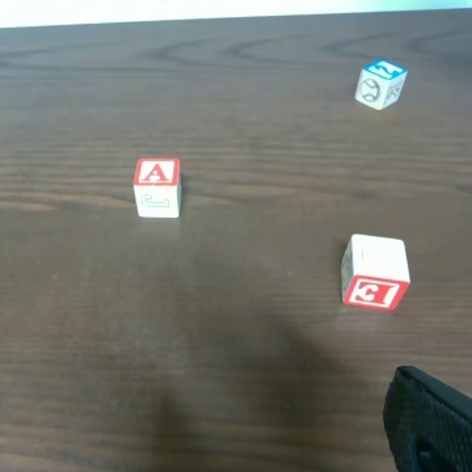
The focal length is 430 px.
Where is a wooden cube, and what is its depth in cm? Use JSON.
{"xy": [374, 262], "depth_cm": 23.8}
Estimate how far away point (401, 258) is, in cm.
23.9
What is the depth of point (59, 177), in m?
0.34
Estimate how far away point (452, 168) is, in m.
0.34
